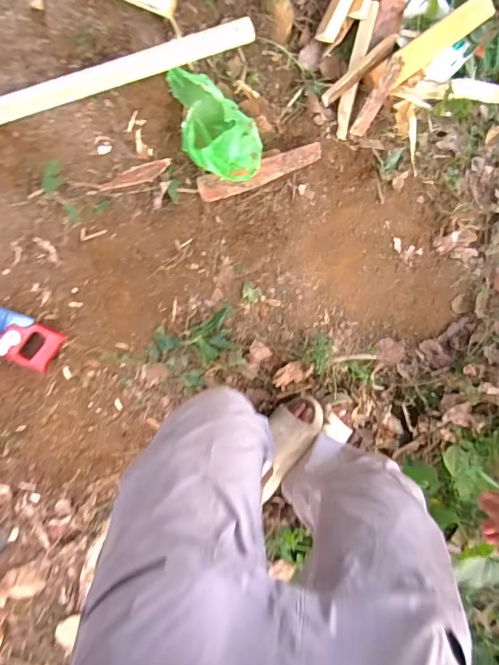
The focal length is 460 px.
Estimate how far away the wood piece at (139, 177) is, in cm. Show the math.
Opposite edges: (100, 185), (165, 170)
Physical size ≈ 13.8 cm
Apparent size = √((165 - 100)² + (185 - 170)²) = 67 px
Depth = focal length · physical size / apparent size = 460 · 13.8 / 67 = 94.7 cm
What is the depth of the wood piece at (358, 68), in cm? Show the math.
Opposite edges: (322, 102), (398, 35)
Physical size ≈ 21.8 cm
Apparent size = √((398 - 322)² + (102 - 35)²) = 101 px
Depth = focal length · physical size / apparent size = 460 · 21.8 / 101 = 99.3 cm
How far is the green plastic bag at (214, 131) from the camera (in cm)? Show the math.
Opposite edges: (165, 75), (260, 166)
Physical size ≈ 27.4 cm
Apparent size = √((260 - 165)² + (166 - 75)²) = 132 px
Depth = focal length · physical size / apparent size = 460 · 27.4 / 132 = 95.5 cm
